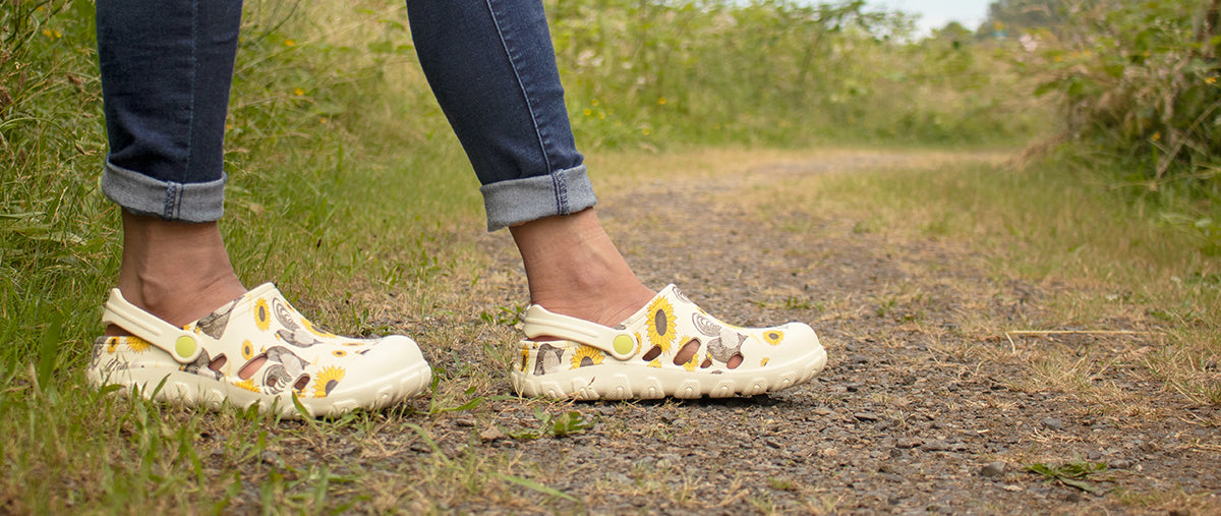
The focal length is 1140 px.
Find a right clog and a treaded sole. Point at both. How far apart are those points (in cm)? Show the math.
Right clog: pixel (256, 359), depth ≈ 91.4 cm
Treaded sole: pixel (267, 402), depth ≈ 90.7 cm
Gap across the image ≈ 3.5 cm
Depth gap = 91.4 - 90.7 = 0.7 cm
Straight-line distance = √(gap across the image² + depth gap²) = √(3.5² + 0.7²) = 3.6 cm
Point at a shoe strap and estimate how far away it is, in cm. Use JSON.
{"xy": [579, 332], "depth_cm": 100.6}
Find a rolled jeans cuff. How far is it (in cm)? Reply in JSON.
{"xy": [164, 195], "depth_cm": 85.7}
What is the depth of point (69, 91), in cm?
136.3
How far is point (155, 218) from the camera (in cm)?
87.1
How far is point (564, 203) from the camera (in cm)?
96.3
